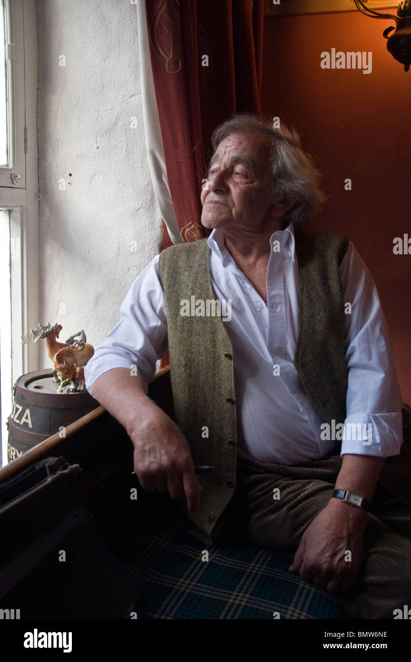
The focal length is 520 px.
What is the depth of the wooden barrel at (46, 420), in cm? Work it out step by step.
Edges: (7, 461), (98, 404)
True span ≈ 29.1 cm
Span in the image = √((98 - 7)² + (461 - 404)²) = 107 px
Depth = focal length · true span / span in the image = 520 · 29.1 / 107 = 141.4 cm
